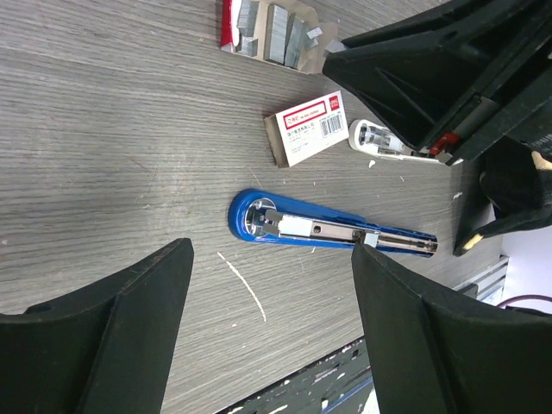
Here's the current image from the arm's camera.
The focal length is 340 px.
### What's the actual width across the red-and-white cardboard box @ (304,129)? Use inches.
1.4 inches

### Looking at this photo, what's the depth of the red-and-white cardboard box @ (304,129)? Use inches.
9.4 inches

